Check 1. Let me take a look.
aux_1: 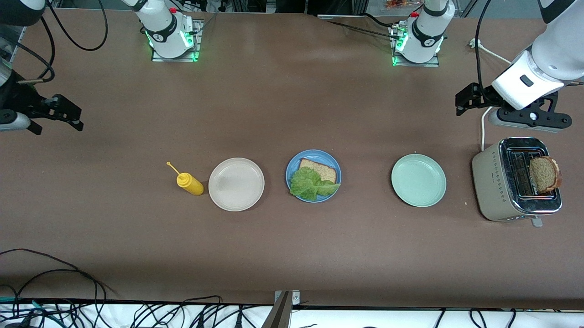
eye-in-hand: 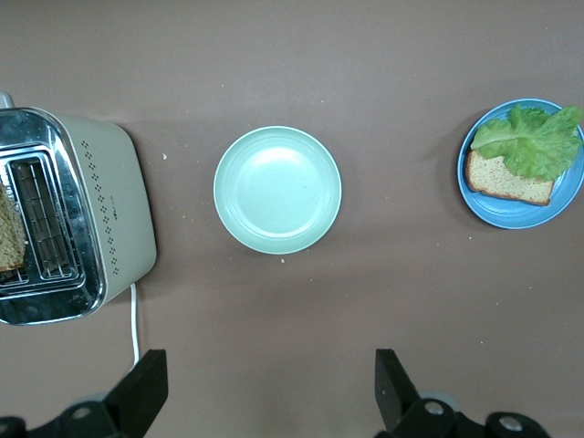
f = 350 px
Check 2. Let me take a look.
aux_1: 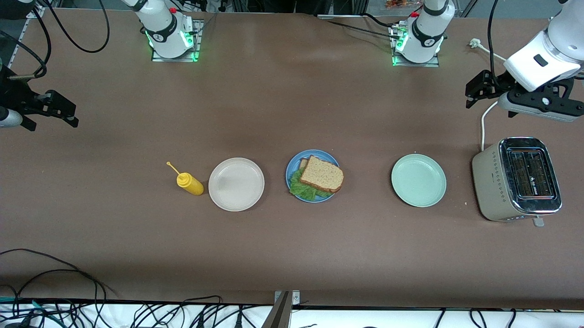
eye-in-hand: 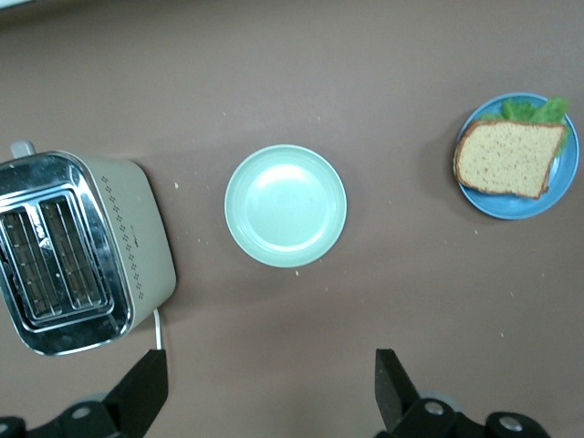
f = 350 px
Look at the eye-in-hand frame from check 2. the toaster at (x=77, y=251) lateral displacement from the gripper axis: left by 26 centimetres
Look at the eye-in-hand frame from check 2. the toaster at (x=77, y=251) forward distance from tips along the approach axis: 27 centimetres
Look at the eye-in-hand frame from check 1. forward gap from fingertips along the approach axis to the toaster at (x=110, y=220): 28 centimetres
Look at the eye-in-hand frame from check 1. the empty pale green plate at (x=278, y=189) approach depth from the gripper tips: 41 centimetres
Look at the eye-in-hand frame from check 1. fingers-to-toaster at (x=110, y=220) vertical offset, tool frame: up by 4 centimetres
